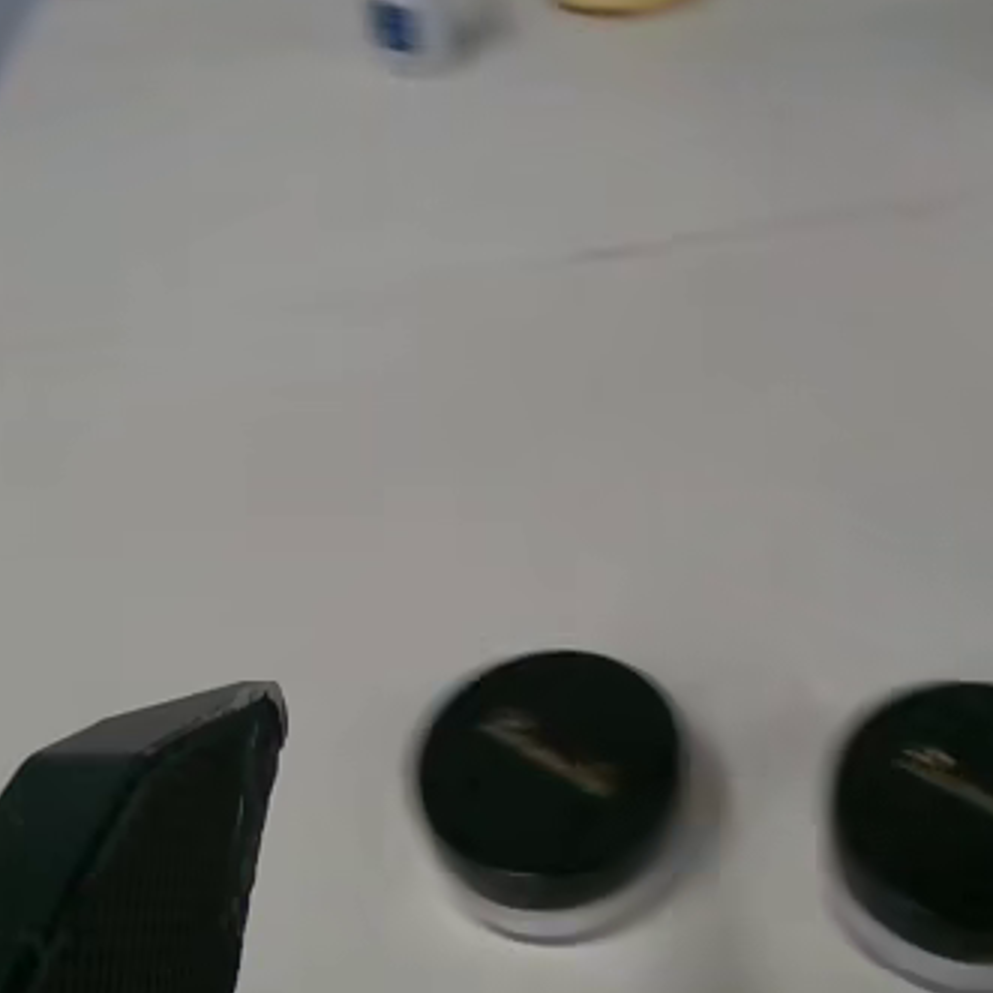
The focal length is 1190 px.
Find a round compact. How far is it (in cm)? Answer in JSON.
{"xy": [553, 754], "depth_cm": 21.9}
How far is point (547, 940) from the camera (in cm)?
21.7
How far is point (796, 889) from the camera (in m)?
0.219
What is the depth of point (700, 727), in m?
0.249
